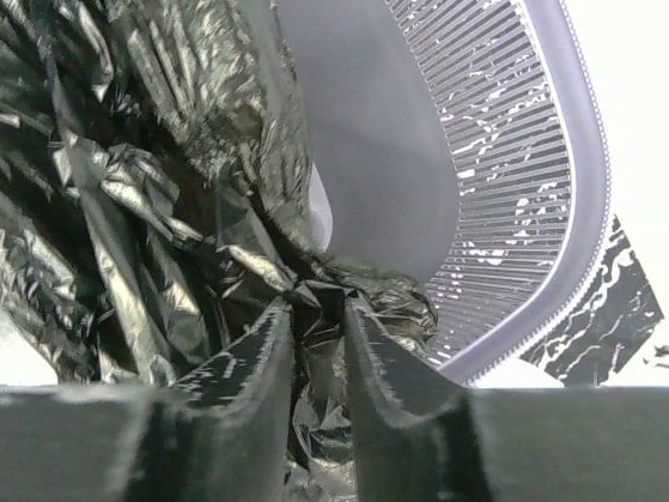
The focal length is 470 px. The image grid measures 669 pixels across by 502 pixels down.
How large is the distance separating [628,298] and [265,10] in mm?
686

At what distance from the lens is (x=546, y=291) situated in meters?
0.22

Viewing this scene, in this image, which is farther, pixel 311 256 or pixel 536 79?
pixel 536 79

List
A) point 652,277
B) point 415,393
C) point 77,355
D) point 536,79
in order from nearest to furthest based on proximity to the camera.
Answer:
point 415,393 → point 77,355 → point 536,79 → point 652,277

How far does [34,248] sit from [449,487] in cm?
12.6

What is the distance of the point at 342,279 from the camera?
0.14 meters

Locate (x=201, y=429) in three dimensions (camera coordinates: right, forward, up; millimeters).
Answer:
(-12, 43, -17)

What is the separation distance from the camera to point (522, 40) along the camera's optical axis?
0.779 ft

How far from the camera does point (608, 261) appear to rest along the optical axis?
643 mm

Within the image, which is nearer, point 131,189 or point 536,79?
point 131,189

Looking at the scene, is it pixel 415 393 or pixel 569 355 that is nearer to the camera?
pixel 415 393

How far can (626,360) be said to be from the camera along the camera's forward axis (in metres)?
0.65

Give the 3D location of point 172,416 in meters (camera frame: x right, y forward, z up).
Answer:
(-0.014, 0.040, -0.014)

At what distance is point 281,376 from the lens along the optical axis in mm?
104

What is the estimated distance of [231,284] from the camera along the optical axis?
13.9 centimetres

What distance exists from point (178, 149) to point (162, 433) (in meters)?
0.12

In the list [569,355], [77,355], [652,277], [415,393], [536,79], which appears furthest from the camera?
[652,277]

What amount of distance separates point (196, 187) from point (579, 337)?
0.62 meters

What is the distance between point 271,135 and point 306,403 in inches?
3.17

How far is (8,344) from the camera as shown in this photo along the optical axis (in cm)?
38.1

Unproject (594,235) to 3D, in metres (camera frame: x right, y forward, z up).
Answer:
(0.124, 0.225, 0.008)

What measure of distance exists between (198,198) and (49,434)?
116 millimetres

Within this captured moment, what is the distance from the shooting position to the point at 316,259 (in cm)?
14.1
